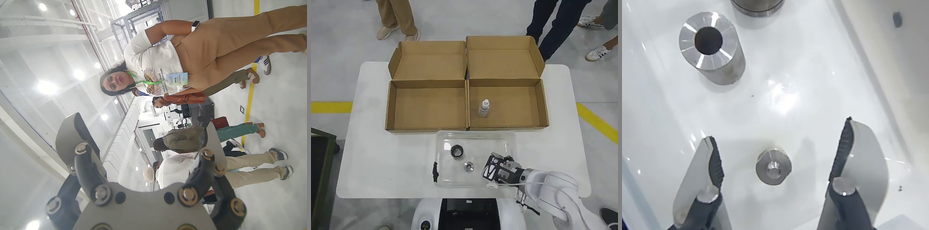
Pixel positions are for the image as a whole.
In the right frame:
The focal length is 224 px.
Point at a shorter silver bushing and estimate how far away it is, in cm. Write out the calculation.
Position in the image: (709, 53)
Endpoints: (697, 68), (733, 25)
Apparent size = sqrt((733 - 697)^2 + (68 - 25)^2) = 56 px
True size ≈ 3.6 cm
Distance from the camera = focal length * true size / apparent size = 224 * 3.6 / 56 = 14.4 cm
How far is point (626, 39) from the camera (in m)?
0.19
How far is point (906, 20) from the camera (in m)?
0.14
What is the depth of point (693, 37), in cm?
14.2
